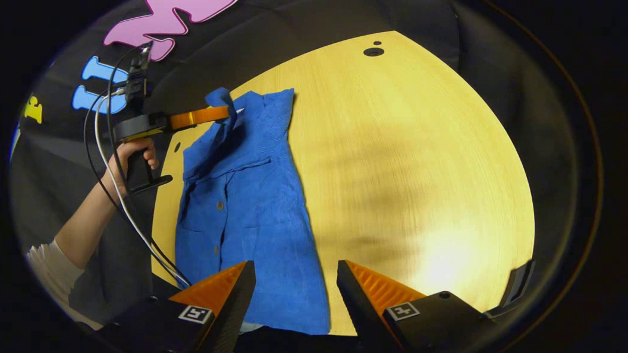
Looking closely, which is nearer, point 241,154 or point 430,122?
point 430,122

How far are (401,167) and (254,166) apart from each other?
0.285m

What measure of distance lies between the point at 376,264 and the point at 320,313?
12.1cm

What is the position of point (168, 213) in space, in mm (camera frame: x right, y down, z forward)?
(-525, 145, 532)

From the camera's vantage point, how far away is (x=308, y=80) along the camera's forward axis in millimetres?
432

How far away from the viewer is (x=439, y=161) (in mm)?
239

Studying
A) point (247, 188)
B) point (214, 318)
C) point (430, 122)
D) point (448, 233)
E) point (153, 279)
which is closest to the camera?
point (214, 318)

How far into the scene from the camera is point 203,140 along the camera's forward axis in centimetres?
54.7

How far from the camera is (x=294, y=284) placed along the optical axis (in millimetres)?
250

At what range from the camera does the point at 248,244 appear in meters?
0.311

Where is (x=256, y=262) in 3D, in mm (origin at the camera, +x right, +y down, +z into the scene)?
(-98, 171, 291)

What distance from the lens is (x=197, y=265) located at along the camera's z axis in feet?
1.146

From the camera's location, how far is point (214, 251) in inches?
13.24

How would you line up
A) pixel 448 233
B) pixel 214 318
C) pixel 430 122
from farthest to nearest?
pixel 430 122
pixel 448 233
pixel 214 318

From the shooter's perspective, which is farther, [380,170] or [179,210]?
[179,210]

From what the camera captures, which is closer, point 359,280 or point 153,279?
point 359,280

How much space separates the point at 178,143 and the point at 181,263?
609 mm

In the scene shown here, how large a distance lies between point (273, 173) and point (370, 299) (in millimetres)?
302

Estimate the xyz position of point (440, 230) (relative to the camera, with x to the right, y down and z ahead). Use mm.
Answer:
(175, 77, 206)

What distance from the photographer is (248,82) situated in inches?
22.40

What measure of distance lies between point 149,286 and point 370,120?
1.347m

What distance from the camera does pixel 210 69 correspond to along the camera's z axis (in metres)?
0.458

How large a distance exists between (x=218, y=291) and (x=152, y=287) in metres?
1.197
